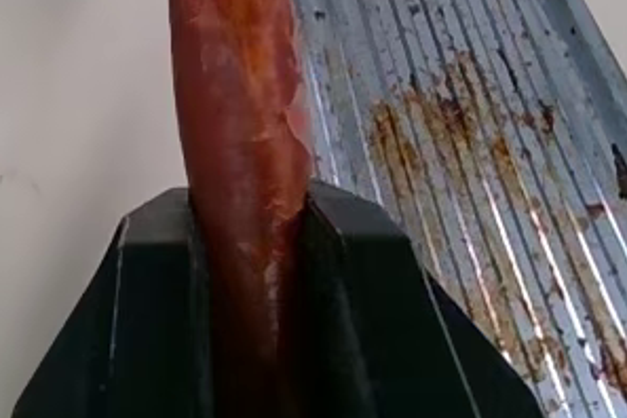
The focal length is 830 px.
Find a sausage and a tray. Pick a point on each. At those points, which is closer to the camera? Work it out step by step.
Sausage: pixel (239, 163), depth ≈ 8.5 cm
Tray: pixel (537, 205), depth ≈ 26.5 cm
Compare the depths: 8.5 < 26.5
Closer: sausage
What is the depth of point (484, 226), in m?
0.261
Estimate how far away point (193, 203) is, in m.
0.089
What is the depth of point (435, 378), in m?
0.062
